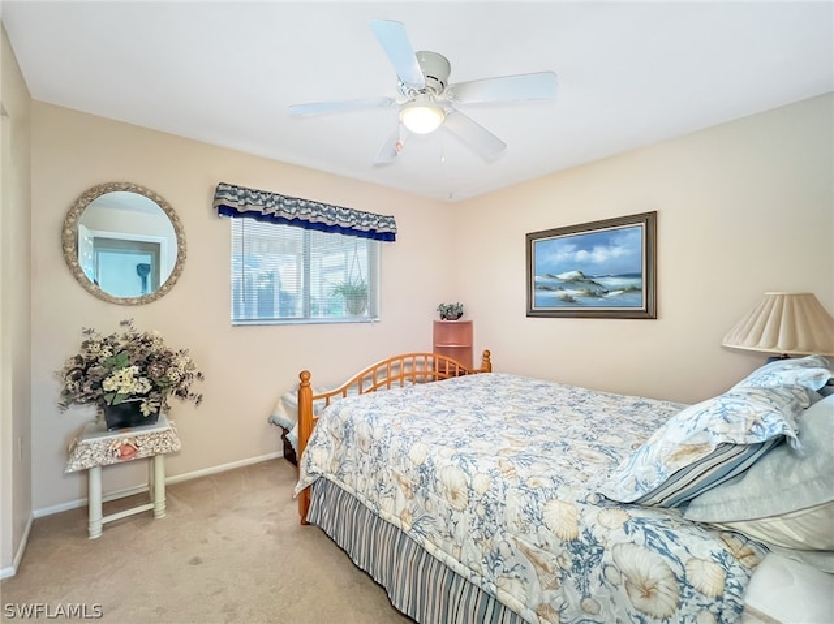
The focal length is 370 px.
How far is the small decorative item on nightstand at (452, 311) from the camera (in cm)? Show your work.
Opposite edges: (436, 310), (464, 310)
Real size ≈ 31.1 cm
Apparent size = 464 - 436 = 28 px
Distance from the camera = focal length * real size / apparent size = 370 * 31.1 / 28 = 411.0 cm
